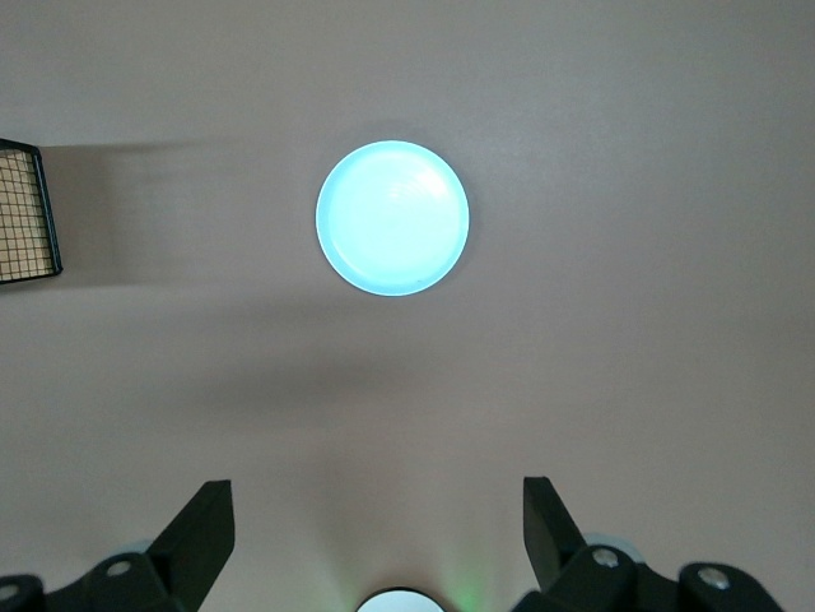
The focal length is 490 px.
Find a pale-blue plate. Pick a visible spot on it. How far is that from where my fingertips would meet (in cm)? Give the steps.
Where the fingertips would meet: pixel (378, 487), depth: about 16.4 cm
Pale-blue plate: pixel (394, 219), depth: about 61.0 cm
Forward = object depth - fingertip depth = 61.0 - 16.4 = 44.6 cm
Right of the fingertips: about -1.0 cm
Down from the fingertips: about -16.8 cm
Distance = sqrt(forward^2 + right^2 + down^2) = sqrt(44.6^2 + (-1.0)^2 + (-16.8)^2) = 47.7 cm
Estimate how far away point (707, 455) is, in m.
0.67
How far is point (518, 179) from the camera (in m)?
0.60
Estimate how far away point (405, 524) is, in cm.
69.2
